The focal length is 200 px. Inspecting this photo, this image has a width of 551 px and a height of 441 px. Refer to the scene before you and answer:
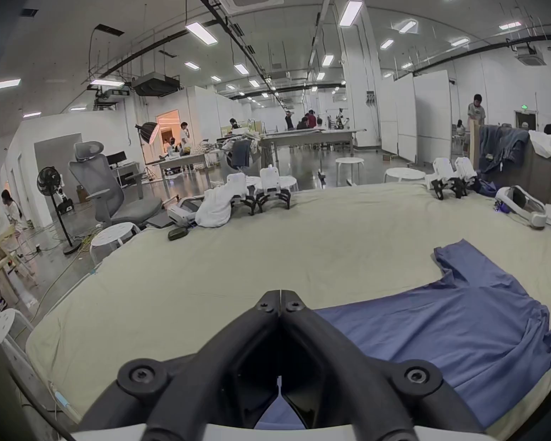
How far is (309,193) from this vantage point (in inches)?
40.15

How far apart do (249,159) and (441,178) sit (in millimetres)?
1934

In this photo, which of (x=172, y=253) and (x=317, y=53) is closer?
(x=172, y=253)

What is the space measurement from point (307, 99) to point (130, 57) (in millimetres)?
5967

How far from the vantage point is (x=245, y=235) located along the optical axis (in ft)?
2.322

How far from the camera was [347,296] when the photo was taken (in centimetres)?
38.6

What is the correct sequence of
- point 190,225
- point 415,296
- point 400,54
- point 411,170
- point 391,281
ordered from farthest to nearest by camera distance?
point 400,54, point 411,170, point 190,225, point 391,281, point 415,296

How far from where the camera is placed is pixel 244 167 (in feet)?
7.757

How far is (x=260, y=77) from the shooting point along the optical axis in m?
6.298

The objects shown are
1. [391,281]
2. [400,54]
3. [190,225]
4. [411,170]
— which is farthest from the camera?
[400,54]

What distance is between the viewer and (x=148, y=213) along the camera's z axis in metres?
1.310

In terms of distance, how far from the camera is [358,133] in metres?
5.286

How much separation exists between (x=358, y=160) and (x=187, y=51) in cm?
706.7

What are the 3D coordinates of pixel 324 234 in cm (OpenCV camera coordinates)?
(15.7, 4.5, 63.7)

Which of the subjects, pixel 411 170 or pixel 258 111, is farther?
pixel 258 111

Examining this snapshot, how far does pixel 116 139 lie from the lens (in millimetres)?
5300

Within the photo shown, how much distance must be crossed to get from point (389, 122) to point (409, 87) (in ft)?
4.657

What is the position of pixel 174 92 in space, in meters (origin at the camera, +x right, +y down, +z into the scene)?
(-3.650, -4.492, 5.598)

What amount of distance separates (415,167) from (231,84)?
6.888m

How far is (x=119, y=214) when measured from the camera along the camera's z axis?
1334mm

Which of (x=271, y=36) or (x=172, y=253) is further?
(x=271, y=36)

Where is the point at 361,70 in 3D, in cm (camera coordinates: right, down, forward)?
(255.9, -439.9, 444.9)

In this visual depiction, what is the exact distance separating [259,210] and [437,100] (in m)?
3.668
